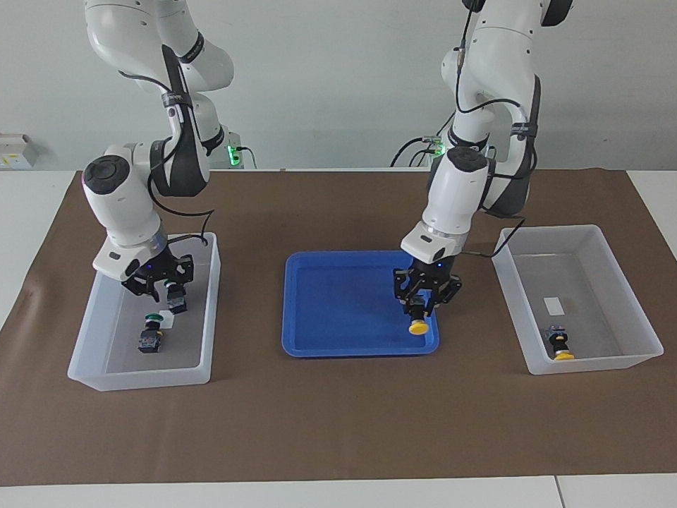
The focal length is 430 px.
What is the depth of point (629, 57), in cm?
167.4
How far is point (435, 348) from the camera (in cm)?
92.3
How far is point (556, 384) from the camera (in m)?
0.89
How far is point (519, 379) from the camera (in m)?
0.90
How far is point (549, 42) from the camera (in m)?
1.62
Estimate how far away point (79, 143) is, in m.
1.89
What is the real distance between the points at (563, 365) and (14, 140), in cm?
219.9
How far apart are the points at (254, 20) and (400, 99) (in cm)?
63.9
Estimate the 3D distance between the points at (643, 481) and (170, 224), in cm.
115.6
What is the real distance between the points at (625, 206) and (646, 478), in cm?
70.5
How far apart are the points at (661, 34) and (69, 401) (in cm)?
218.4
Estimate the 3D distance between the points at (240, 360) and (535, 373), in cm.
61.5
